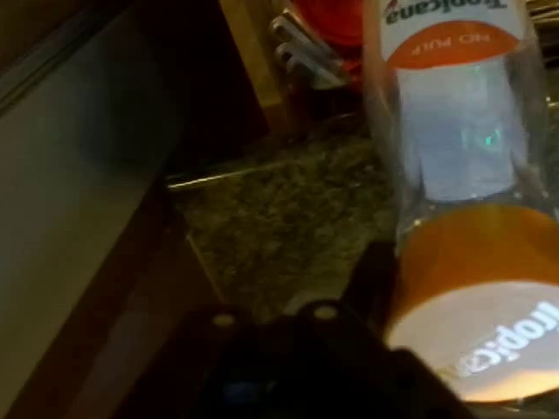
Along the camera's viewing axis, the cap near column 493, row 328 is 0.13 meters out.
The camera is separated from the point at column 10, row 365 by 0.35 meters.
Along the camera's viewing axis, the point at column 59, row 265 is 0.40 meters out.
